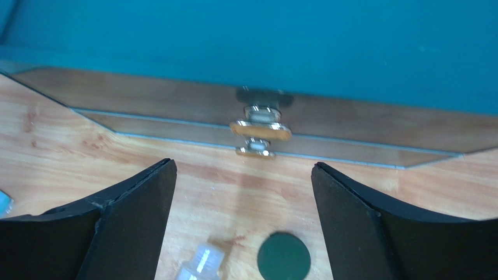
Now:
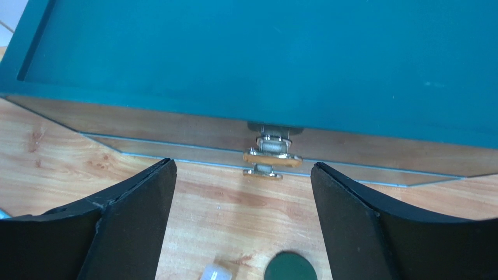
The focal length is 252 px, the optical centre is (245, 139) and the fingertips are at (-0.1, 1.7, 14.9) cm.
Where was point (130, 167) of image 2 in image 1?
[124, 147]
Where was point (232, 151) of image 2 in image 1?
[223, 126]
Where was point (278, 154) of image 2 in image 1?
[266, 124]
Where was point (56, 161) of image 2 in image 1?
[52, 141]
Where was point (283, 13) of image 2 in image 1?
out of view
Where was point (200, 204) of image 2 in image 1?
[194, 184]
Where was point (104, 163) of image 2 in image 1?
[99, 144]
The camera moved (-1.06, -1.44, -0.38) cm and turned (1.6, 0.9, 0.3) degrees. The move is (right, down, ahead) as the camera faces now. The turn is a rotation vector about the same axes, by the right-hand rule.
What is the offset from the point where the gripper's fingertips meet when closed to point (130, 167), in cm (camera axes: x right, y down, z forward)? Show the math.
In image 1: (124, 147)
Lens distortion: small
With the camera's turn undone = (124, 147) rotated by (-1.6, -0.9, -0.3) degrees = (119, 155)
Shift in y = 155 − 167 = -12 px
Pixels from centre = 155 − 139 = 16 px
Depth = (focal length × move down − pixels from centre × move ahead) ÷ shift = (252 × (-1.44) − 16 × (-0.38)) ÷ (-12) = (-362.88 − (-6.08)) ÷ (-12) = -356.8 ÷ (-12) = 29.7 cm
Right of the camera ≈ -13.8 cm
Down from the camera ≈ 3.4 cm
From the fingertips = (right, down, depth) − fingertips = (-13.8, 3.4, 29.7) − (-0.1, 1.7, 14.9) = (-13.7, 1.7, 14.8) cm
Is that point where the fingertips would close? no
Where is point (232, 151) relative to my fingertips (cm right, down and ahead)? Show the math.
In image 1: (223, 126)
Lens distortion: small
With the camera's turn undone = (223, 126) rotated by (-1.6, -0.9, -0.3) degrees = (219, 133)
Shift in y = 133 − 151 = -18 px
Pixels from centre = 133 − 139 = -6 px
Depth = (focal length × move down − pixels from centre × move ahead) ÷ shift = (252 × (-1.44) − (-6) × (-0.38)) ÷ (-18) = (-362.88 − 2.28) ÷ (-18) = -365.16 ÷ (-18) = 20.3 cm
Right of the camera = (x − centre x) × depth ÷ focal length = (232 − 245) × 20.3 ÷ 252 = -1.0 cm
Down from the camera = (y − centre y) × depth ÷ focal length = (151 − 139) × 20.3 ÷ 252 = 1.0 cm
From the fingertips = (right, down, depth) − fingertips = (-1.0, 1.0, 20.3) − (-0.1, 1.7, 14.9) = (-0.9, -0.7, 5.4) cm
Is that point where the fingertips would close? no
